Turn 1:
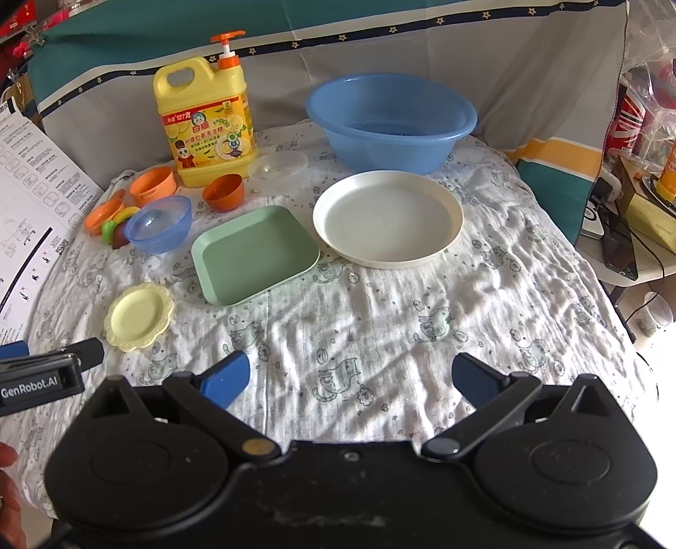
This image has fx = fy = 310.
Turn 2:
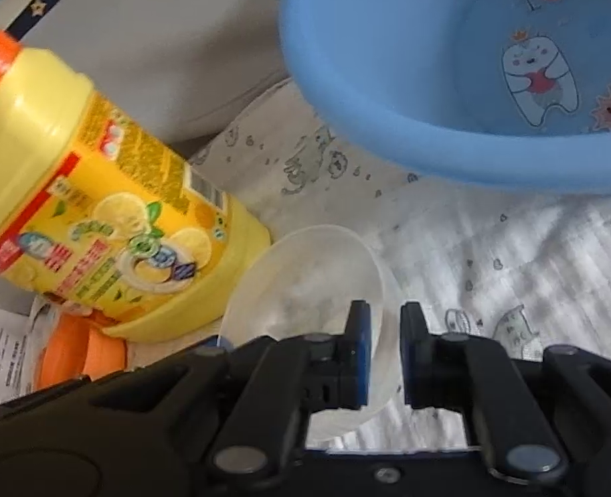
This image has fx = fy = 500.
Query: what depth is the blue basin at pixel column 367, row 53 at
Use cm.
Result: 22.5 cm.
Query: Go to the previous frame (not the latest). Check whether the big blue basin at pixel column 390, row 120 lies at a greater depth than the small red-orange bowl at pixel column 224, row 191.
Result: Yes.
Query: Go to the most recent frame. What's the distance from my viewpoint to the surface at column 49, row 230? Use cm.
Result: 24.3 cm.
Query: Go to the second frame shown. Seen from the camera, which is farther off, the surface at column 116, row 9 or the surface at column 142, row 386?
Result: The surface at column 116, row 9.
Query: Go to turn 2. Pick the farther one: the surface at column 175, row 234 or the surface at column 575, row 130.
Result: The surface at column 175, row 234.
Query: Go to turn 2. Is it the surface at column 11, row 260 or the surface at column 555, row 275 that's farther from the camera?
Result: The surface at column 11, row 260.
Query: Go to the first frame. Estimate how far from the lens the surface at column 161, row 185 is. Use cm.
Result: 44.9 cm.
